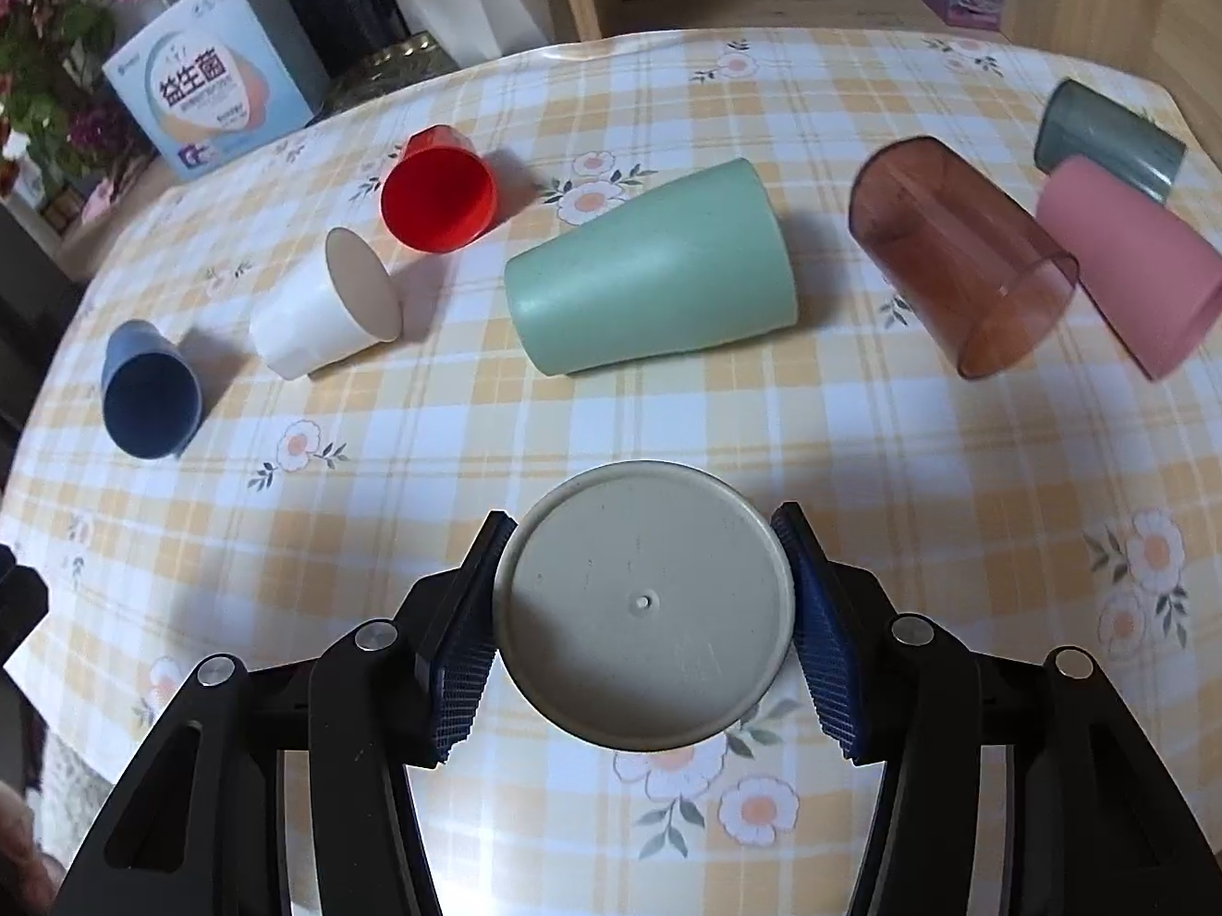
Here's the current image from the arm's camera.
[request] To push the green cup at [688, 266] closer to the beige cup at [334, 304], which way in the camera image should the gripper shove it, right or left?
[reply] left
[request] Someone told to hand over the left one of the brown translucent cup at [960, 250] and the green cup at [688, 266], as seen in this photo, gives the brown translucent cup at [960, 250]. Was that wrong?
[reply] yes
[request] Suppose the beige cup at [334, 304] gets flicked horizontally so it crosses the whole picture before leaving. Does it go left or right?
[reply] right
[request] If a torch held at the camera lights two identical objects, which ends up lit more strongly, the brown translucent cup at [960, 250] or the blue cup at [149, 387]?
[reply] the brown translucent cup
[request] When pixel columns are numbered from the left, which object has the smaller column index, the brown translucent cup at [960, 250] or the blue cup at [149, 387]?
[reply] the blue cup
